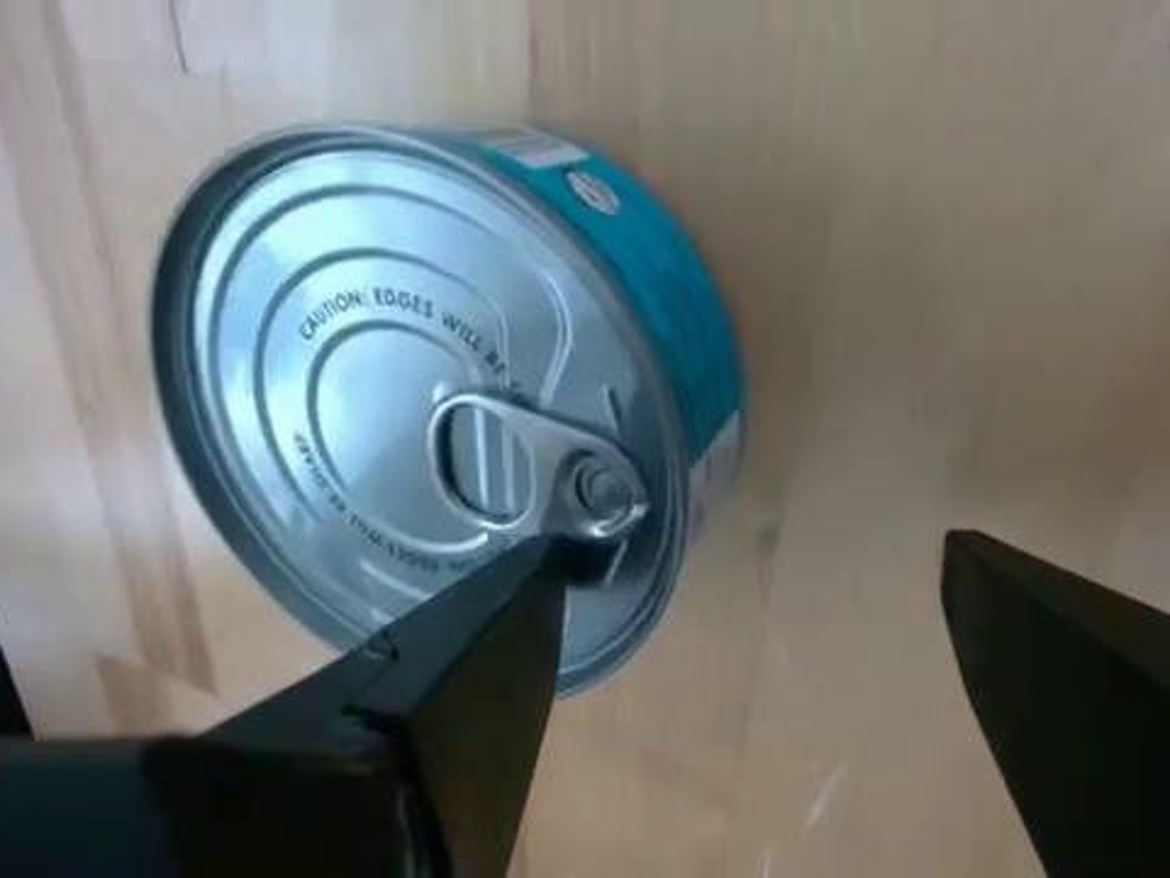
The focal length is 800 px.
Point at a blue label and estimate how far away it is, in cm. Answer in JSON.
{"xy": [600, 198], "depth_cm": 10.0}
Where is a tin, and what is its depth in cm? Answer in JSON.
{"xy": [447, 364], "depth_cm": 10.2}
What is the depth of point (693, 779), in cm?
15.8
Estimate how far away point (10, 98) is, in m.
0.148
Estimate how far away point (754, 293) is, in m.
0.115
